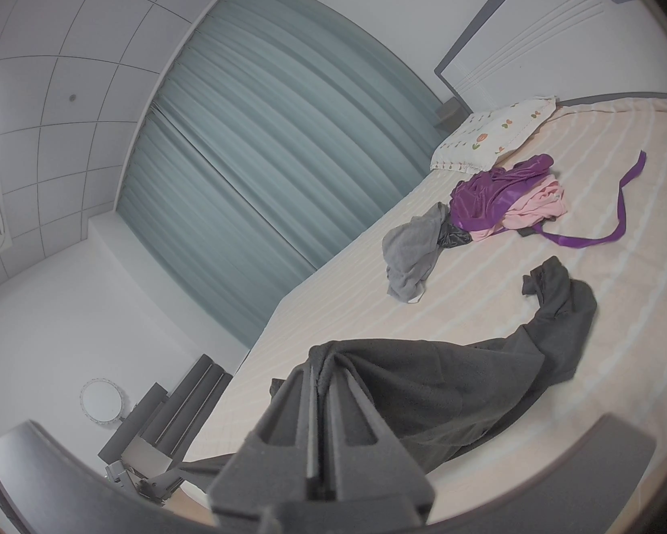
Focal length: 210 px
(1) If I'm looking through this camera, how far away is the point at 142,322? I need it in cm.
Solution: 195.4 cm.
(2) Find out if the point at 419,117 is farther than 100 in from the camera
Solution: No.
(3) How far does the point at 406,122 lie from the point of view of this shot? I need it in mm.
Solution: 1324 mm.
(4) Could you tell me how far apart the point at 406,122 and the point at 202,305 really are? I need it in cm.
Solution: 299.4 cm.
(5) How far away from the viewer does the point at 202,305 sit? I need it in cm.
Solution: 242.8 cm.
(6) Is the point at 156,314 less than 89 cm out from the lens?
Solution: No.
